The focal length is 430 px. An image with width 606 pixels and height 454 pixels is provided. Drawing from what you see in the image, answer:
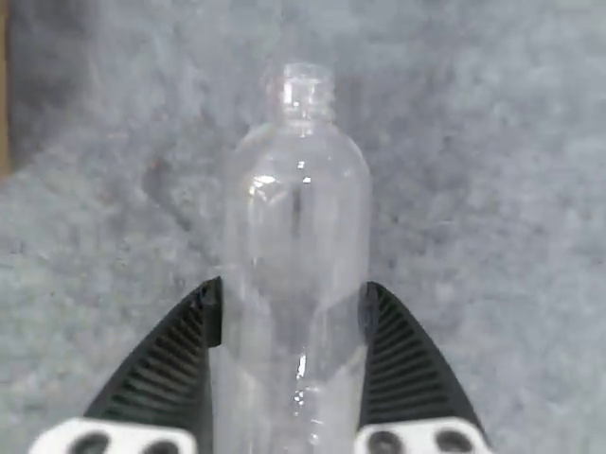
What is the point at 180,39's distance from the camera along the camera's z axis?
14.6 centimetres

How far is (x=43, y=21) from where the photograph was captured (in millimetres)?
140

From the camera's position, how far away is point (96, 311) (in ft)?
0.489

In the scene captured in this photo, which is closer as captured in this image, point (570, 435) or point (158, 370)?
point (158, 370)

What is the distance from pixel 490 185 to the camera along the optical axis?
0.169 metres

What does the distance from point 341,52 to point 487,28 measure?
58mm

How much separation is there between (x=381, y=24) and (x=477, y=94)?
45 mm

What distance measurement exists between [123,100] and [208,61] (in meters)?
0.032

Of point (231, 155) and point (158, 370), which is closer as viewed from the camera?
point (158, 370)

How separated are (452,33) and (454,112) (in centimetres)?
2.9

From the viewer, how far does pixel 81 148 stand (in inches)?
5.69

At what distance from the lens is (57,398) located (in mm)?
149

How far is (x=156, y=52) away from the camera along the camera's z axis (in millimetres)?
146

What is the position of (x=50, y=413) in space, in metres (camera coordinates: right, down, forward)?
(-0.091, 0.065, 0.149)

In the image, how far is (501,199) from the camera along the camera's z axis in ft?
0.558

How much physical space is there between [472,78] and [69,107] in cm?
14.4

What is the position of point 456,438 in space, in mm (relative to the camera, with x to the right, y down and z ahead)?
(26, 37, 76)

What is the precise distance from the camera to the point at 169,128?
0.148 metres

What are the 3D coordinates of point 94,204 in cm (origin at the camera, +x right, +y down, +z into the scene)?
(-7.4, -0.8, 14.6)

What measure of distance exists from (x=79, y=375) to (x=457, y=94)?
0.172 m
